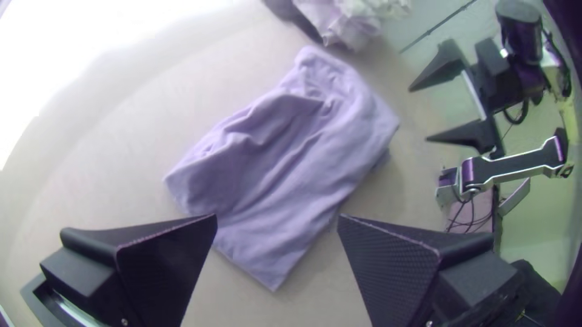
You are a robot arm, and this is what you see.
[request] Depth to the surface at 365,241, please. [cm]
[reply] 8.1 cm.
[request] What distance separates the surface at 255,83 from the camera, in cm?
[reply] 28.3 cm.
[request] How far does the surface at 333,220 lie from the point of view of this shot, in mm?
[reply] 278 mm.
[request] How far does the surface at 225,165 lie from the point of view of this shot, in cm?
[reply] 21.7 cm.
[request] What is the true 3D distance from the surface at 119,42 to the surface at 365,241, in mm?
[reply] 399 mm.
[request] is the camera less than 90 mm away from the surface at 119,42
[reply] No.
